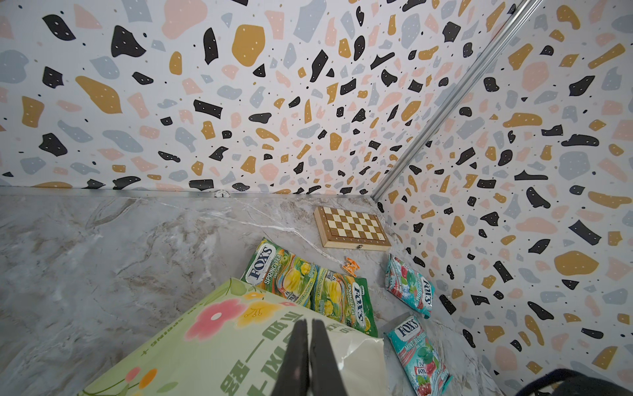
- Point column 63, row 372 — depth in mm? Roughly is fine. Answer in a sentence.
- In this image, the depth of point column 63, row 372 is roughly 285 mm.
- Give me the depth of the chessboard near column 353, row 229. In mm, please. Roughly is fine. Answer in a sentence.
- Looking through the camera, the chessboard near column 353, row 229 is about 673 mm away.
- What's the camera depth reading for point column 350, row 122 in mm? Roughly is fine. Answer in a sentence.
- From where the picture was taken, point column 350, row 122 is about 621 mm away.
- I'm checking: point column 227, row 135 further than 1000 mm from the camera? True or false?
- False.
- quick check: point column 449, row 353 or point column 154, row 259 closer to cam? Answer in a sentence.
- Of point column 449, row 353 and point column 154, row 259, the one in front from the camera's view is point column 154, row 259.
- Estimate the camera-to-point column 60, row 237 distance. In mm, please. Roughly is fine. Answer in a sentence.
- The camera sees point column 60, row 237 at a depth of 373 mm.
